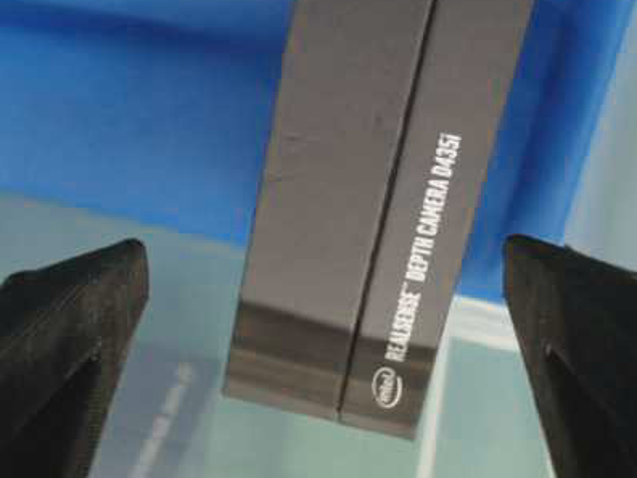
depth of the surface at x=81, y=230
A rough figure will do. 0.35 meters
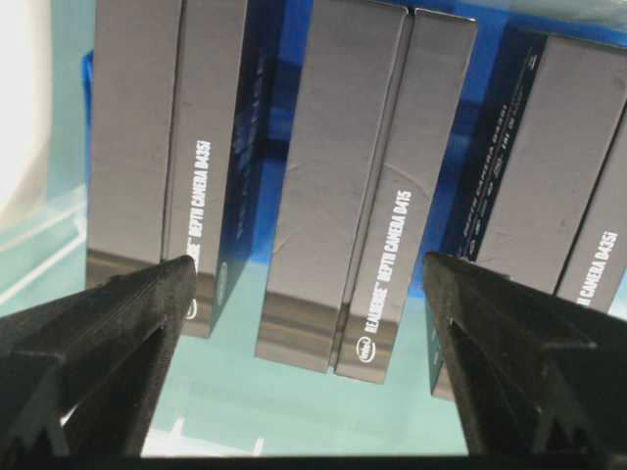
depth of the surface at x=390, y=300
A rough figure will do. 0.25 meters
